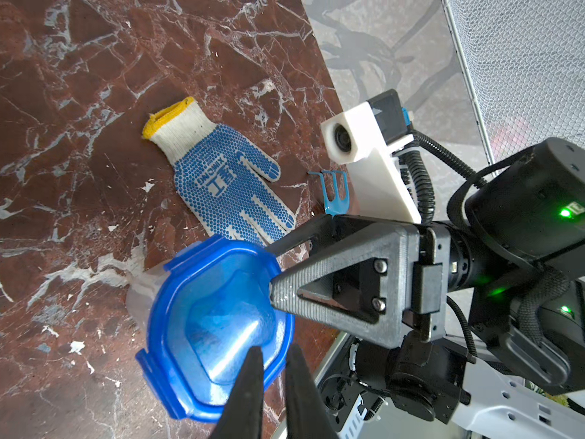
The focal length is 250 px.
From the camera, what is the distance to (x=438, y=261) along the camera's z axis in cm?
15.0

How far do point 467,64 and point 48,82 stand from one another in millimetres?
470

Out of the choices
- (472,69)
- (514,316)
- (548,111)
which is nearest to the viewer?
(514,316)

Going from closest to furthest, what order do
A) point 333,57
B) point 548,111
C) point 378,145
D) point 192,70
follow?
point 378,145 < point 192,70 < point 548,111 < point 333,57

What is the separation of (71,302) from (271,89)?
353 millimetres

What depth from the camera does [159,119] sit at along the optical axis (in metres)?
0.25

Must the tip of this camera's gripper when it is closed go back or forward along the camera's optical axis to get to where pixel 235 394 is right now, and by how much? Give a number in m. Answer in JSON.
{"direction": "back", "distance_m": 0.026}

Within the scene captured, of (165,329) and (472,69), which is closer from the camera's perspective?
(165,329)

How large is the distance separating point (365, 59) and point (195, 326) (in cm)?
57.5

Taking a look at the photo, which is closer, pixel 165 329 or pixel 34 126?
pixel 165 329

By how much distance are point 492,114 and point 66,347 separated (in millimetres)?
540

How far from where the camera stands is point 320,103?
46.2 centimetres

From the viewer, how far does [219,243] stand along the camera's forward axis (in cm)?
13.4

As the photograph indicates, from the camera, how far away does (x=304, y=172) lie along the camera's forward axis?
404mm

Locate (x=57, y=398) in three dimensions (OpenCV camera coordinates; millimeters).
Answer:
(-184, 131, 178)

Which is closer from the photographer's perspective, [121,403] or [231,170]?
[121,403]

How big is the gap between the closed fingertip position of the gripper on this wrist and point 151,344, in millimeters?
58

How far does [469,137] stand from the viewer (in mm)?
476

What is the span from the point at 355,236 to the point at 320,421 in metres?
0.10

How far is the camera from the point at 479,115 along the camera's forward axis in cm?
35.5

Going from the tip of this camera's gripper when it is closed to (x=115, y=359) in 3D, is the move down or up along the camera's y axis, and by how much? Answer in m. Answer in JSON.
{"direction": "down", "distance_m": 0.066}

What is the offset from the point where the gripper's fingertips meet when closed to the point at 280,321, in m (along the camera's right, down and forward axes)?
(0.000, 0.008, 0.054)

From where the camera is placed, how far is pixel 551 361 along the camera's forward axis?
7.19 inches

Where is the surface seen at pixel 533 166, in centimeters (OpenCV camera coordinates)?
(14.1, -2.9, 15.6)

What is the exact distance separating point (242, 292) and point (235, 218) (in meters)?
0.17

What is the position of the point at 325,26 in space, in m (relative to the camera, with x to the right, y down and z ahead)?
(0.070, -0.390, 0.538)

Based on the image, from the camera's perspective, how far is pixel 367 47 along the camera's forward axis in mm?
511
